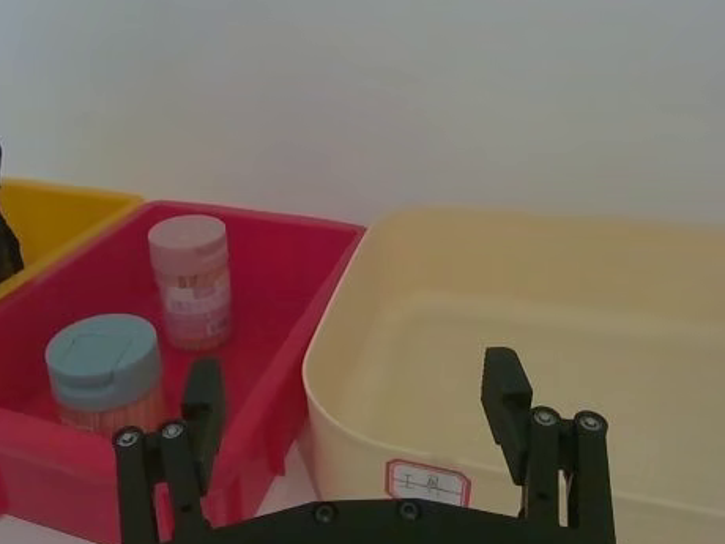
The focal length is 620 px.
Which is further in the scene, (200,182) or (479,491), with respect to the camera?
(200,182)

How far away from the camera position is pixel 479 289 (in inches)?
18.71

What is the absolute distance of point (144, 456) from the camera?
146mm

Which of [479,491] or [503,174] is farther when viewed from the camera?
[503,174]

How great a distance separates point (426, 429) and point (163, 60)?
0.355 m

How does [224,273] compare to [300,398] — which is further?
[224,273]

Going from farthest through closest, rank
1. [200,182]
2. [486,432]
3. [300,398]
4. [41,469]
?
[200,182] > [486,432] > [300,398] > [41,469]

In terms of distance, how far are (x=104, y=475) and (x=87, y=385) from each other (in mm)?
46

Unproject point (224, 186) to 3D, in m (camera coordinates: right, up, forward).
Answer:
(-0.123, 0.076, 0.546)

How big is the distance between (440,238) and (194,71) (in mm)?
239

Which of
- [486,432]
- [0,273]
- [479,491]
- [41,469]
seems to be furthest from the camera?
[0,273]

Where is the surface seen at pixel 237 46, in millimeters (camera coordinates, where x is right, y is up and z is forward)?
(-97, 174, 464)

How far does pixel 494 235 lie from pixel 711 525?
0.268 metres

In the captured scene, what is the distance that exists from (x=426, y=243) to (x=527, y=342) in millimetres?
99

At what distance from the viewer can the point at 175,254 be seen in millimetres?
374

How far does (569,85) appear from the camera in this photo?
43.5cm

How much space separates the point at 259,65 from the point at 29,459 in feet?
1.083

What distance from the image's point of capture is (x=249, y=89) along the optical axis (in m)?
0.484

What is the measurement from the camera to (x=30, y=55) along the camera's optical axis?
0.530 metres

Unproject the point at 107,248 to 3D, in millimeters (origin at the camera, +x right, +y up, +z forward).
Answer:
(-174, 16, 413)

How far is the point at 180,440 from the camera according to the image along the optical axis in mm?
147

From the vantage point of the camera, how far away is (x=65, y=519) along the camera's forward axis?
11.05 inches

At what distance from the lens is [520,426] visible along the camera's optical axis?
15.7 cm
